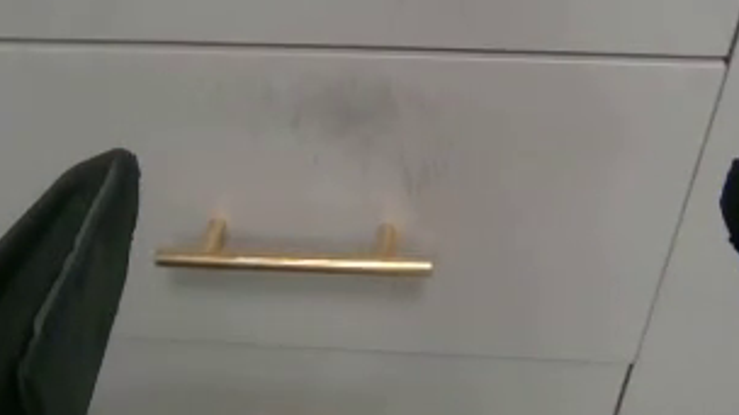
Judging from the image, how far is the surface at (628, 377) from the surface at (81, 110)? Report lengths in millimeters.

356 millimeters.

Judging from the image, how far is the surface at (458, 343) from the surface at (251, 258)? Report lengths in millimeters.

140 millimeters.

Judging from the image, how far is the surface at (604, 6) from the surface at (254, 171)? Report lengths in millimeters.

181 millimeters.

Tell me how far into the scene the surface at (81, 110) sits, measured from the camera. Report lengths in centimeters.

37.5 centimeters.

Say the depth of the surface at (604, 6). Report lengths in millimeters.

318 millimeters.

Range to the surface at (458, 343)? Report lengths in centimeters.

48.4 centimeters.

